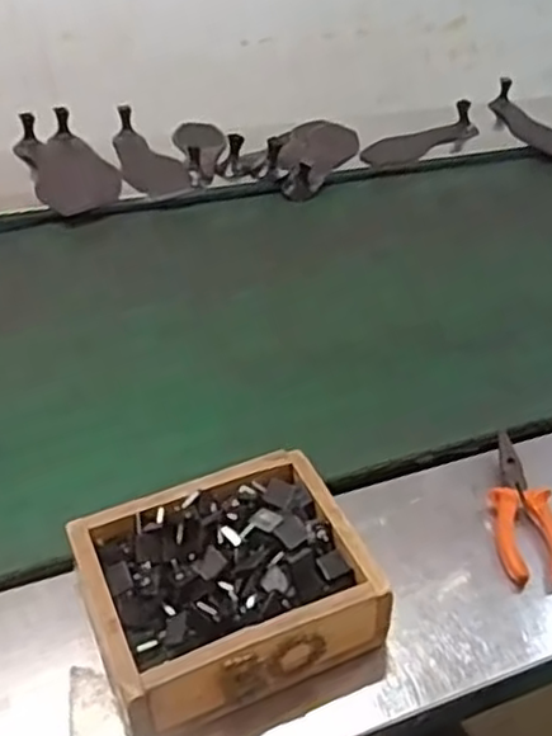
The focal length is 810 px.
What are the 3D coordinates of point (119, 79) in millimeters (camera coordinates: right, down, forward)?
(-357, -667, 1919)

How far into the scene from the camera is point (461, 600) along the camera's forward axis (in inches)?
23.31

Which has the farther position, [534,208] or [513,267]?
[534,208]

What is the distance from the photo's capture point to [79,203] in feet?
3.526

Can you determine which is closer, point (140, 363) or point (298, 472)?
point (298, 472)

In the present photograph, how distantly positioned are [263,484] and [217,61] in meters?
1.627

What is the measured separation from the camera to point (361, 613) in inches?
20.88

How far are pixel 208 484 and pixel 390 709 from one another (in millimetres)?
203

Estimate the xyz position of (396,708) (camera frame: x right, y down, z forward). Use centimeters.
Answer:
(8.2, 23.1, 54.7)

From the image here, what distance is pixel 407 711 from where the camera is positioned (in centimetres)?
54.7

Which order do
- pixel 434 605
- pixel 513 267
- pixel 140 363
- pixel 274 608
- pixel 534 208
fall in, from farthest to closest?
pixel 534 208, pixel 513 267, pixel 140 363, pixel 434 605, pixel 274 608

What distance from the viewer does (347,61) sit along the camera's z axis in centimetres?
212.2

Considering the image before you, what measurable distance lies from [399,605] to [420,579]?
0.028m

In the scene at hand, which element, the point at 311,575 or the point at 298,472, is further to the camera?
the point at 298,472

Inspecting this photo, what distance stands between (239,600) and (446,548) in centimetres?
18.8

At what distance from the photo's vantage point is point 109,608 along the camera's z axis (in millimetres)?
521

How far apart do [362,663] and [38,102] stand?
1.683m

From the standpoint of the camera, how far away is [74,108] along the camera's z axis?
1919 millimetres

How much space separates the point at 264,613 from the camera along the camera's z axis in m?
0.525

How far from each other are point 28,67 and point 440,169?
3.597ft

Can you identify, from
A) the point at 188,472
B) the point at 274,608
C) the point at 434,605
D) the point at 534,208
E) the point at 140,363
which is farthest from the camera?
the point at 534,208

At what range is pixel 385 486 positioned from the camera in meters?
0.680

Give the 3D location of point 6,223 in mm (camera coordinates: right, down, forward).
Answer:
(-336, -181, 1058)
